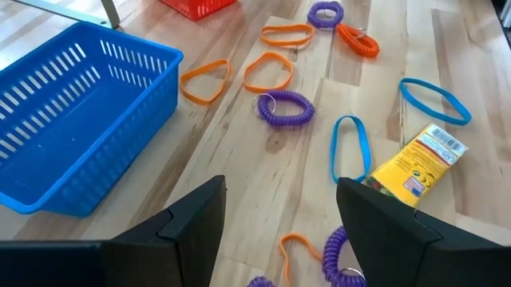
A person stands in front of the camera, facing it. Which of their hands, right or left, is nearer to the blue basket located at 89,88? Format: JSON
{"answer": "right"}

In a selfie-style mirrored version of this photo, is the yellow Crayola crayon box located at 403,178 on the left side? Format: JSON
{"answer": "yes"}

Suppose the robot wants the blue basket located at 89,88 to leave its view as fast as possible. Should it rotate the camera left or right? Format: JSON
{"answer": "right"}

